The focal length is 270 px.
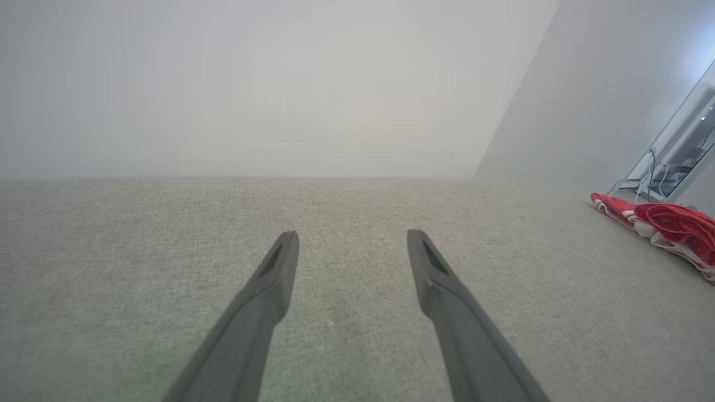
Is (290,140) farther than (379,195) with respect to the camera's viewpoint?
Yes

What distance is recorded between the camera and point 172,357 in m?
0.117

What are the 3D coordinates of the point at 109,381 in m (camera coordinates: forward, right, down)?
(0.105, -0.099, 0.076)

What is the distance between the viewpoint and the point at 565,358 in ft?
0.491

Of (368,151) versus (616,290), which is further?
(368,151)

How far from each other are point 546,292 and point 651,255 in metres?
0.189

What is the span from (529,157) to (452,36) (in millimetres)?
414

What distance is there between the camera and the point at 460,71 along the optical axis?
50.9cm

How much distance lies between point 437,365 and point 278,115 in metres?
0.396

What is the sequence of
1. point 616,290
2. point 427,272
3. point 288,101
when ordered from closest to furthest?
point 427,272 → point 616,290 → point 288,101

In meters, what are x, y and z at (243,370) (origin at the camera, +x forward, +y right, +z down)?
(0.058, -0.024, 0.038)

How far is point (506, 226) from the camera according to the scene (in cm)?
25.3

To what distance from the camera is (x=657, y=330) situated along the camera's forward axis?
181mm

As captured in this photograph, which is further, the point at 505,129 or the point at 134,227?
the point at 505,129

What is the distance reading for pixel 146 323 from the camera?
12.7 cm

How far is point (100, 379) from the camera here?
4.12 inches

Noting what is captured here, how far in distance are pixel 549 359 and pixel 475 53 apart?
505 mm

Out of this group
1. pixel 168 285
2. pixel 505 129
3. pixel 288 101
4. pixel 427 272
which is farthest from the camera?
pixel 505 129

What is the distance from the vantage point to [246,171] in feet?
1.509

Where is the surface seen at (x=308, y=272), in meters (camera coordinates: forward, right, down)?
(0.169, -0.029, 0.049)

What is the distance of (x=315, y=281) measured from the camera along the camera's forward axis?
0.538ft

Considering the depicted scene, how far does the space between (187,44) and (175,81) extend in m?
0.051

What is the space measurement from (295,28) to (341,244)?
12.83 inches
